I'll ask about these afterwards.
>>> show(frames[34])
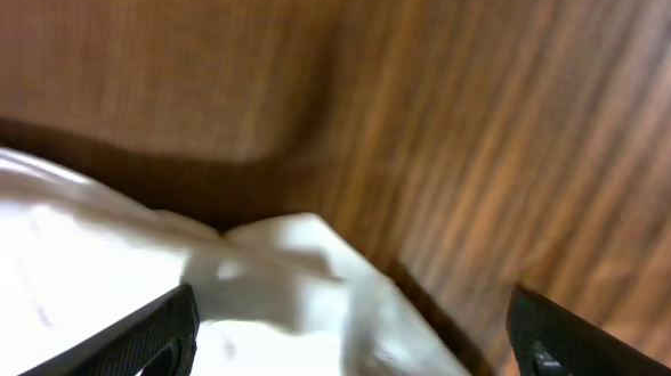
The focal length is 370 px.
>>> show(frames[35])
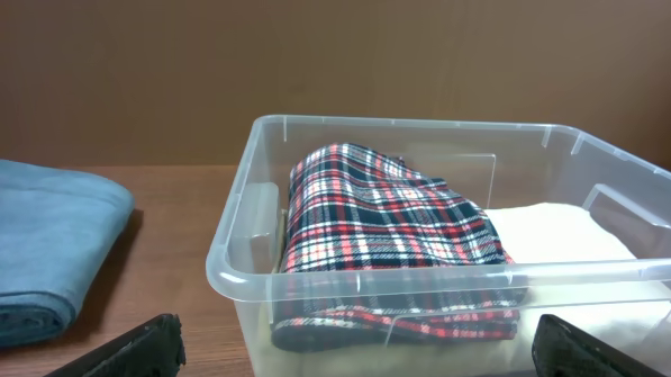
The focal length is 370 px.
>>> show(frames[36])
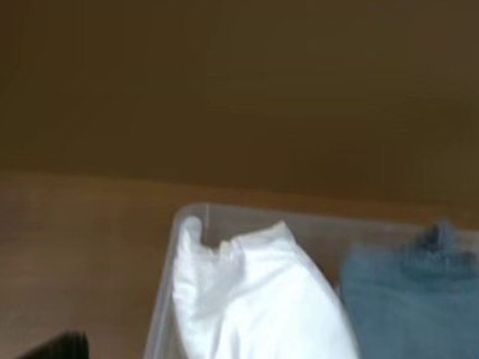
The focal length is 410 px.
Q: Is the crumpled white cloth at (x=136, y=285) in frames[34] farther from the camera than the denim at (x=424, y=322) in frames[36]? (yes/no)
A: No.
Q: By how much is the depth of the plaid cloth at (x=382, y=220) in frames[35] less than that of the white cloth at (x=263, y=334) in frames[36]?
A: 6.3cm.
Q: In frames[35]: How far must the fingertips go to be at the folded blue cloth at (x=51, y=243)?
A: ~35.2cm.
